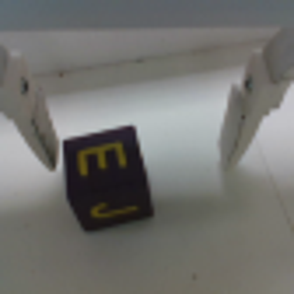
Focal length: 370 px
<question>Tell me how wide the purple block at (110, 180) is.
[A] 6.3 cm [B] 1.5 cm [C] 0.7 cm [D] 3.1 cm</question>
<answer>D</answer>
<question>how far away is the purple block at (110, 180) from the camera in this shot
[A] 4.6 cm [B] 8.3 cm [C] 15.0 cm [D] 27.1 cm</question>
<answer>C</answer>
